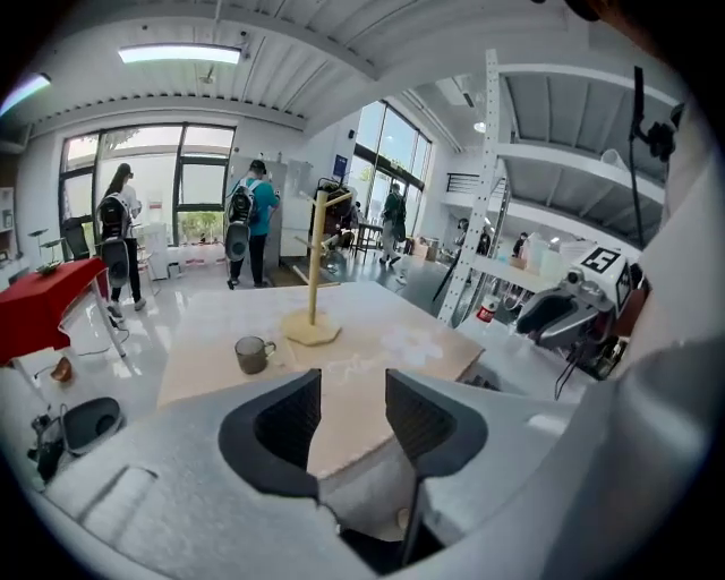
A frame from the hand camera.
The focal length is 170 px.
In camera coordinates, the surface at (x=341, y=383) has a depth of 0.30 meters.
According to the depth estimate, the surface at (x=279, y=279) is 2.39 meters from the camera.
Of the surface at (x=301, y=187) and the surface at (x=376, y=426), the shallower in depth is the surface at (x=376, y=426).
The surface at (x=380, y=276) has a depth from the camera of 2.84 meters.
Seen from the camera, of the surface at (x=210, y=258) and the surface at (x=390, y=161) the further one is the surface at (x=390, y=161).
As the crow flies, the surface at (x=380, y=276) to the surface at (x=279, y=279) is 1.59 meters.
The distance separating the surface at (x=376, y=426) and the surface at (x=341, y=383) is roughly 0.10 meters.
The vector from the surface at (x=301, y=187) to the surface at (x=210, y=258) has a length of 2.00 meters.
